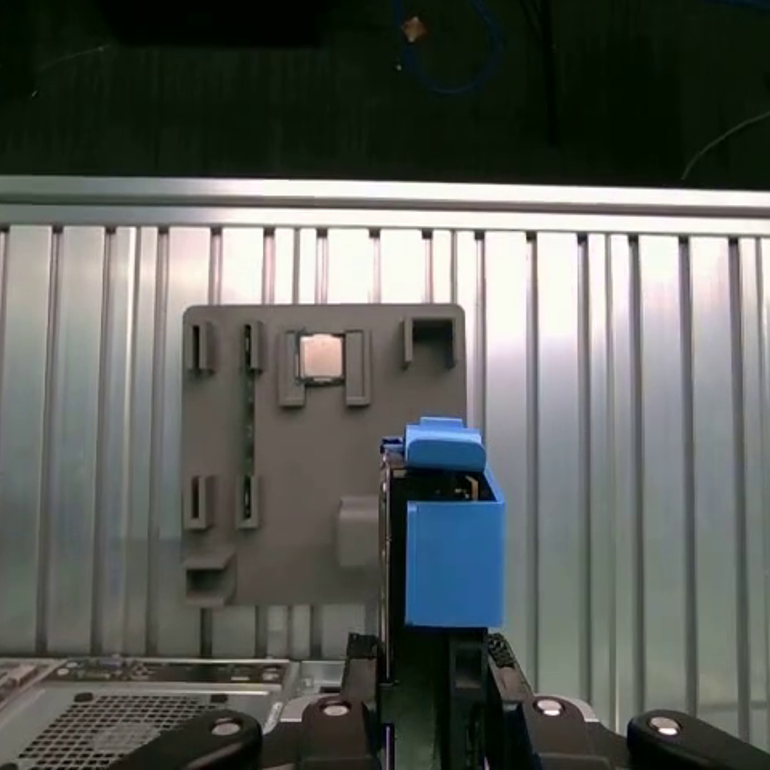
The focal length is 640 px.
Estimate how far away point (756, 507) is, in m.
0.474
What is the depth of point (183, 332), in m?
0.441
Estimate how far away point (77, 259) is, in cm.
46.6
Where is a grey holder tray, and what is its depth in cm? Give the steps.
Position in the image: (292, 389)
Edges: (324, 307), (324, 602)
Size in the image = 602 − 307 = 295 px
True size ≈ 21.2 cm
Distance = focal length × true size ÷ size in the image = 640 × 21.2 ÷ 295 = 46.0 cm
